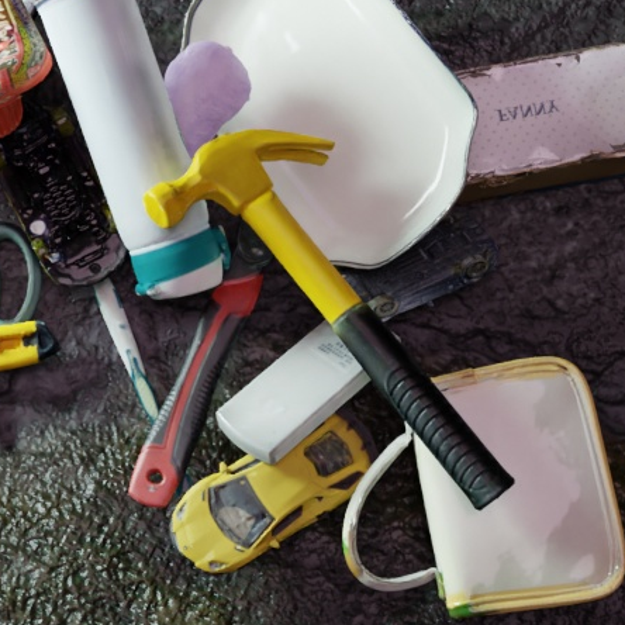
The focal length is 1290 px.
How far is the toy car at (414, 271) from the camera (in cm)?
91.7
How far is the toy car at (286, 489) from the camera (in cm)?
88.9
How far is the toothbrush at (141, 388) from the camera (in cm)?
93.3
